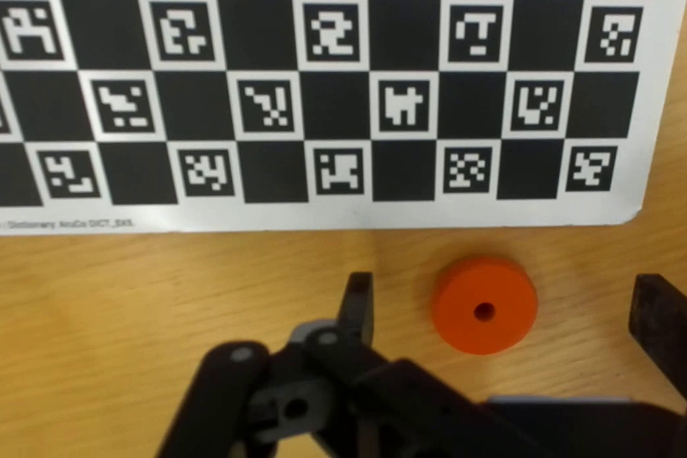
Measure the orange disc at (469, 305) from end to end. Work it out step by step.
Actual span: about 3.7 cm
Endpoints: (431, 305), (537, 305)
Apparent span = 537 - 431 = 106 px
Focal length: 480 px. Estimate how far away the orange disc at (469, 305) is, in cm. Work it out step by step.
Distance from the camera = focal length * actual span / apparent span = 480 * 3.7 / 106 = 16.8 cm
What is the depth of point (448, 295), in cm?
16.4
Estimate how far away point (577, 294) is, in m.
0.18
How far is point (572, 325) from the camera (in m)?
0.18
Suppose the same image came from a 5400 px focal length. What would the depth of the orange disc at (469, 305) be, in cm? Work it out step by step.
Distance from the camera = focal length * actual span / apparent span = 5400 * 3.7 / 106 = 188.5 cm
